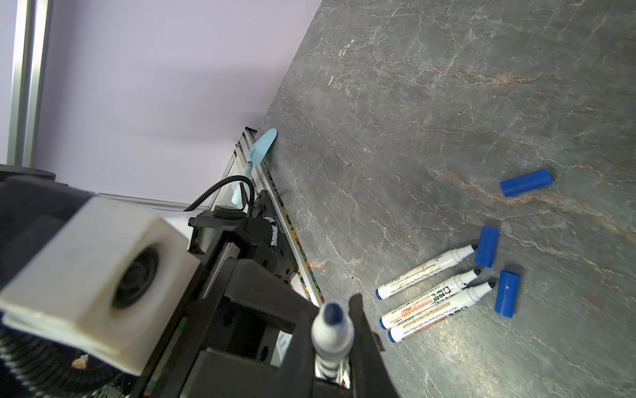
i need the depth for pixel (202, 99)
About 568mm.

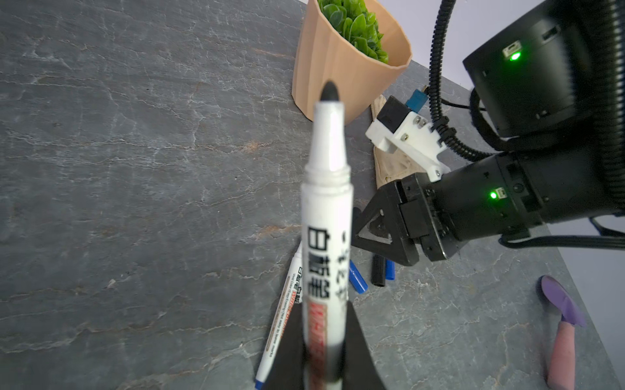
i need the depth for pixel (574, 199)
About 130mm.

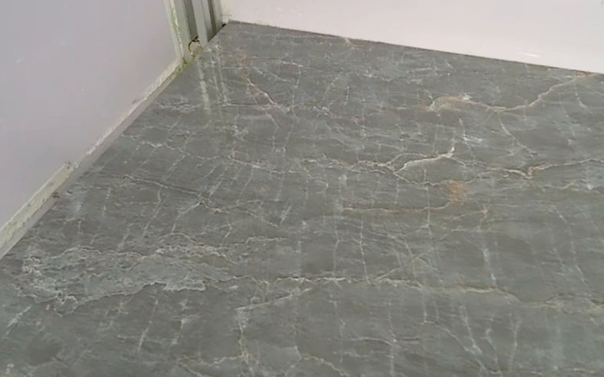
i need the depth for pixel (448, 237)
About 271mm.

